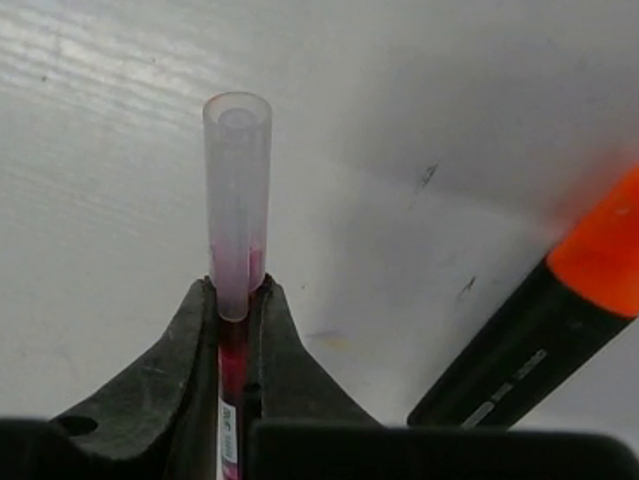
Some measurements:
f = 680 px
<question>What's the distance to pixel column 77, row 265 from the camera position? In inches, please. Round it. Say it as you would aloud.</question>
<answer>Nine inches</answer>
<question>How much distance separates the camera from pixel column 127, row 402? In inches, please. Round it. Say it as you would aloud.</question>
<answer>Three inches</answer>
<question>Ranking pixel column 47, row 240 and pixel column 324, row 389 by distance from the camera, which comes out farther?</question>
<answer>Pixel column 47, row 240</answer>
<question>Camera distance of pixel column 23, row 302? In inches, please. Round it. Say it as you would aloud.</question>
<answer>Nine inches</answer>
<question>Compare pixel column 142, row 12 with pixel column 205, row 229: which one is closer to the camera?</question>
<answer>Pixel column 142, row 12</answer>
<question>If I drew a straight line from pixel column 77, row 265 to pixel column 23, row 302, how long would it be? In inches, please. Round it. Say it as you would aloud.</question>
<answer>One inch</answer>
<question>Let me check the distance from pixel column 324, row 389 to pixel column 205, row 229. In inches, please. Round it. Say it as you would aloud.</question>
<answer>Five inches</answer>
